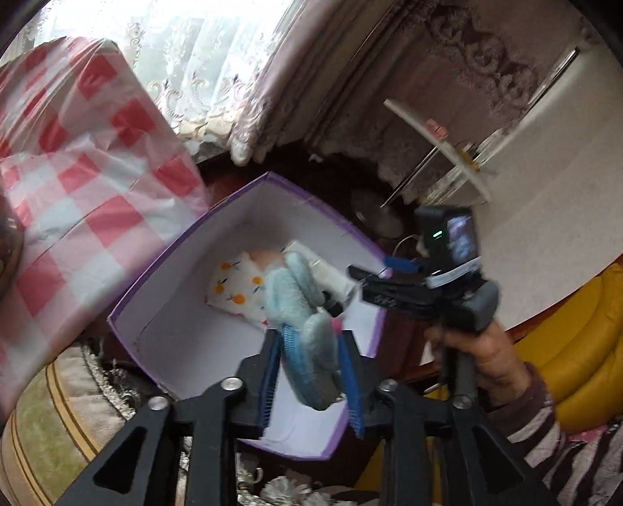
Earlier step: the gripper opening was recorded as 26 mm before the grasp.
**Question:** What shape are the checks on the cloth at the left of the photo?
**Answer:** Square

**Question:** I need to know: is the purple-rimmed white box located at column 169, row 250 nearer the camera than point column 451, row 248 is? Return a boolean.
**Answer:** False

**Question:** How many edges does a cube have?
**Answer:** A cube has 12 edges.

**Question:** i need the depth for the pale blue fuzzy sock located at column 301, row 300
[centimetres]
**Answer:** 12.2 cm

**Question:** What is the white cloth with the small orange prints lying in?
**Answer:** The cloth is lying in the open white box.

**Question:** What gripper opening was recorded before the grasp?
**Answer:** The recorded gripper opening was 26 mm.

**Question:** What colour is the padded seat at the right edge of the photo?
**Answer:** Yellow

